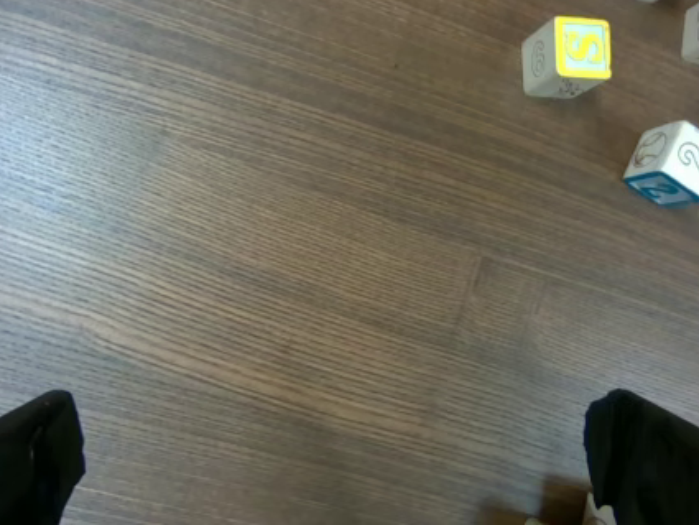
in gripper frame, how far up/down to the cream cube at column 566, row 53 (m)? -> up 0.037
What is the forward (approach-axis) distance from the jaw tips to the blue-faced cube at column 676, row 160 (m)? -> 0.178
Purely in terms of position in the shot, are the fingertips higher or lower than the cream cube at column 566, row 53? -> lower
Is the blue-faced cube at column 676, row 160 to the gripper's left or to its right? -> right
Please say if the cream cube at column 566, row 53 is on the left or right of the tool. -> right
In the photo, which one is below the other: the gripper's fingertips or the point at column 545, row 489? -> the point at column 545, row 489
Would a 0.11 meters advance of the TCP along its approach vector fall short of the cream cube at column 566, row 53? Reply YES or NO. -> YES
